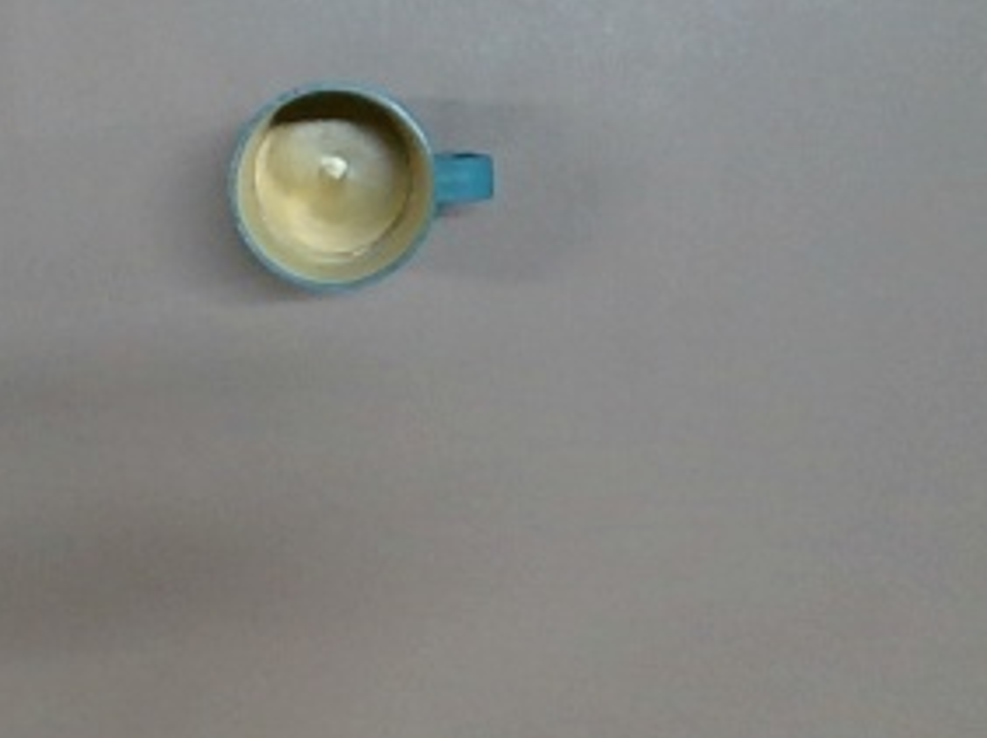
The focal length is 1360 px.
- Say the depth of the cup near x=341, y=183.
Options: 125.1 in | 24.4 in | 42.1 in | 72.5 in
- 24.4 in
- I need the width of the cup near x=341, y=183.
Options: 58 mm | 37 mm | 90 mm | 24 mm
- 90 mm
